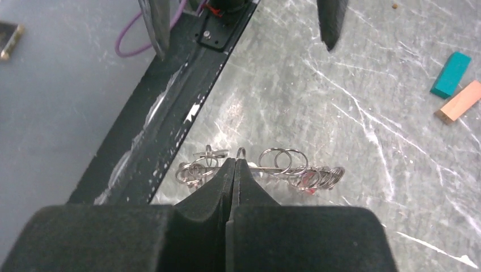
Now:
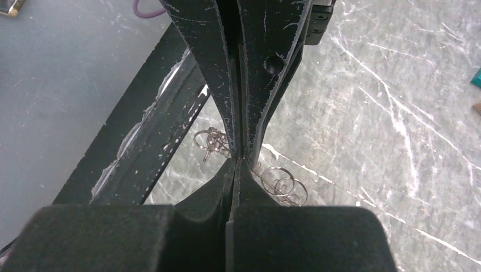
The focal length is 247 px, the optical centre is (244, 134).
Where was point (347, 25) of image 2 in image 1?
[316, 48]
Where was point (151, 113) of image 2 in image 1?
[139, 141]
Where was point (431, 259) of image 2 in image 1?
[413, 260]
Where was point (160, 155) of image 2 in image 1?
[150, 181]
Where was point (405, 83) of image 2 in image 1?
[373, 96]
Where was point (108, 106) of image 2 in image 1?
[98, 138]
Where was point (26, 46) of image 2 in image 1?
[18, 86]
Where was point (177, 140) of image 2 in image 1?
[165, 166]
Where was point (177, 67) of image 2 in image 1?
[162, 96]
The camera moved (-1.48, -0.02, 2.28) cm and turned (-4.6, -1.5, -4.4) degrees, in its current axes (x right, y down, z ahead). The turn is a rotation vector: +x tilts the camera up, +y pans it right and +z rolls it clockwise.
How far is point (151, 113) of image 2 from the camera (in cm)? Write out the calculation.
In image 1: (139, 141)
Lens distortion: small
Without the rotation = (139, 141) rotated by (4.6, 1.5, 4.4) degrees = (147, 113)
Shift in x = 147 - 151 = -4 px, too small to triangulate
Depth by eye ~ 37.1 cm
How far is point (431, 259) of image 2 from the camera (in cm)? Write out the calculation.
In image 1: (413, 260)
Lens distortion: small
Without the rotation = (413, 260) rotated by (4.6, 1.5, 4.4) degrees = (407, 250)
Shift in x = 407 - 431 = -24 px
Pixels from centre = 407 - 244 = 163 px
Depth = (focal length * move right - pixels from centre * move ahead) / shift = (247 * (-1.48) - 163 * 2.28) / (-24) = (-365.56 - 371.64) / (-24) = -737.2 / (-24) = 30.7 cm
